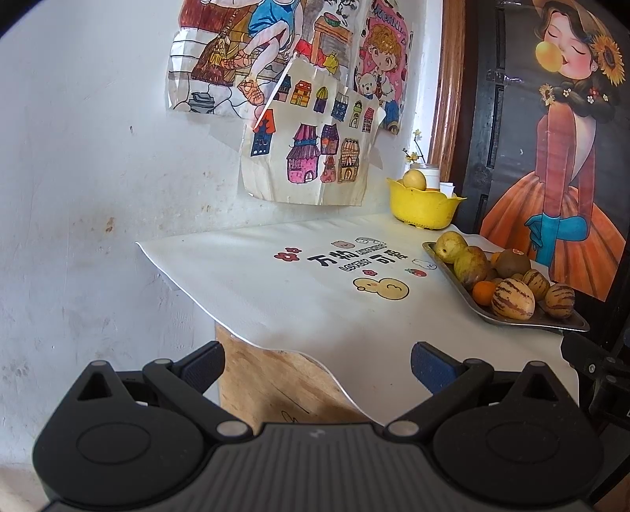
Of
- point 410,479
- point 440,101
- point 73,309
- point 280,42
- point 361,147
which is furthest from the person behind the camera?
point 440,101

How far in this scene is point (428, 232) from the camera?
661 millimetres

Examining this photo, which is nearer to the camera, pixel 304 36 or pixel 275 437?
pixel 275 437

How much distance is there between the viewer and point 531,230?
806 mm

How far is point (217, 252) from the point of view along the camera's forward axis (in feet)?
1.118

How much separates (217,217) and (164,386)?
380 millimetres

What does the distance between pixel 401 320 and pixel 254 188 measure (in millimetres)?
296

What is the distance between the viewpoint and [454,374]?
0.092 meters

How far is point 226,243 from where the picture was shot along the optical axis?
37.6 cm

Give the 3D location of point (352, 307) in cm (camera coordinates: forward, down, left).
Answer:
(26.7, 3.2, -3.3)

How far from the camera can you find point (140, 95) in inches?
10.09

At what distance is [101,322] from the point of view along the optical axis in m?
0.316

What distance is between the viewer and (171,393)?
70 millimetres

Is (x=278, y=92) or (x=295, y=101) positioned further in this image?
(x=295, y=101)

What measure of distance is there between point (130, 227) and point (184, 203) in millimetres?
84

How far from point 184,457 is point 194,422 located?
0.58 inches

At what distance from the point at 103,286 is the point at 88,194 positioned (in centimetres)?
12.2

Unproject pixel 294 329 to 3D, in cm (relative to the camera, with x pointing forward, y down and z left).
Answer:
(22.0, 4.3, 1.7)

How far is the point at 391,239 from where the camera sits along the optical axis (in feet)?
1.775

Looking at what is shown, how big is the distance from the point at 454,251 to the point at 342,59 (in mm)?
431

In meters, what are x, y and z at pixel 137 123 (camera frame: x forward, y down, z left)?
(0.270, -0.181, 0.218)

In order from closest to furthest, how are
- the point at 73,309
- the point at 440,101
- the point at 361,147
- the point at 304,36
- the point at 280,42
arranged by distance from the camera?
the point at 73,309 < the point at 280,42 < the point at 304,36 < the point at 361,147 < the point at 440,101
